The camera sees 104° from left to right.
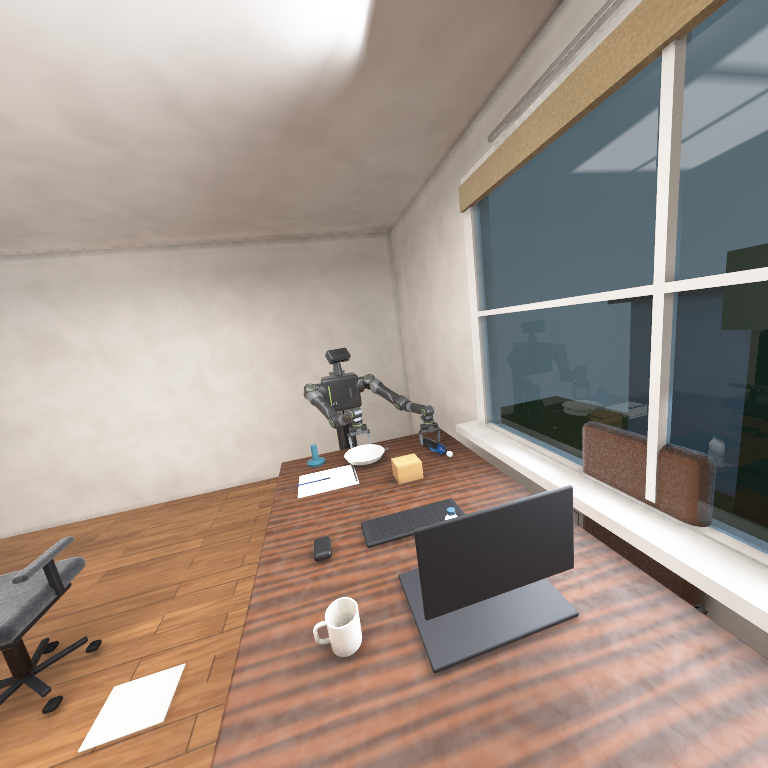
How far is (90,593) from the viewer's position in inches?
84.83

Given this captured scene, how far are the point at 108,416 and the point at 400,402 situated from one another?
3.167m

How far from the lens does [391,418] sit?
3.856 m

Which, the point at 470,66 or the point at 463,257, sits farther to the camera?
the point at 463,257

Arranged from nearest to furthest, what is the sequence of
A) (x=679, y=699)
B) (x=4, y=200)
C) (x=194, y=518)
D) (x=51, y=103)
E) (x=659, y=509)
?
(x=679, y=699) < (x=659, y=509) < (x=51, y=103) < (x=4, y=200) < (x=194, y=518)

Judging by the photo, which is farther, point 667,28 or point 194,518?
point 194,518

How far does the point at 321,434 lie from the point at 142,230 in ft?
8.547

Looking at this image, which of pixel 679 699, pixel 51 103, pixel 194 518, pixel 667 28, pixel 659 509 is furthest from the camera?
pixel 194 518

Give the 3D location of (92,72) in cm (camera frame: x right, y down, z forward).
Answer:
(-111.4, -119.0, 113.3)

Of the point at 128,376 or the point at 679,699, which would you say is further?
the point at 128,376

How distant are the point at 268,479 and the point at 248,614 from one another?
2865mm

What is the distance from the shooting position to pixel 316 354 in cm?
351.1

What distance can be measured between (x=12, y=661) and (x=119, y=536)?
151.0 centimetres

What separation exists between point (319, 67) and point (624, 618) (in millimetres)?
2178

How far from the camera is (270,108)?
4.661ft

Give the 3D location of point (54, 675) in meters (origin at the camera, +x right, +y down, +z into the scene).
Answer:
(-1.786, 1.580, 1.608)

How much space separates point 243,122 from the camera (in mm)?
1487

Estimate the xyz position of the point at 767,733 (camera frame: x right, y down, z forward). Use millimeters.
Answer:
(705, 642, 545)

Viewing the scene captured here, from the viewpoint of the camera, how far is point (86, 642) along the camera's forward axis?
1671 mm

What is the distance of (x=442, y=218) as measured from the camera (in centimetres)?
224.3

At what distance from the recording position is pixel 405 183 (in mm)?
2352

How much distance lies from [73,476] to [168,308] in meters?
2.030

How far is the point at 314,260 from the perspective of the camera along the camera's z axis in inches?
131.90
